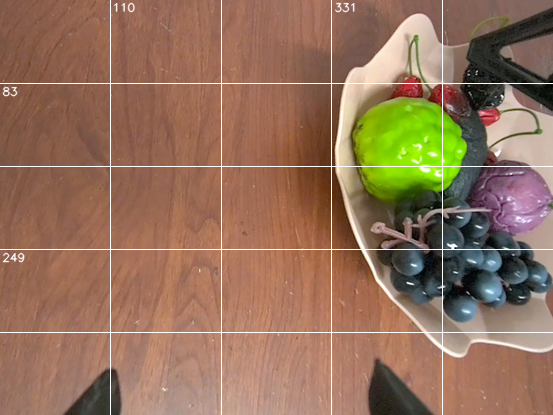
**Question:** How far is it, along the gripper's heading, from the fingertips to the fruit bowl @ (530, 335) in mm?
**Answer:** about 114 mm

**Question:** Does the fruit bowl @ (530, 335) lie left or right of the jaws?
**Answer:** right

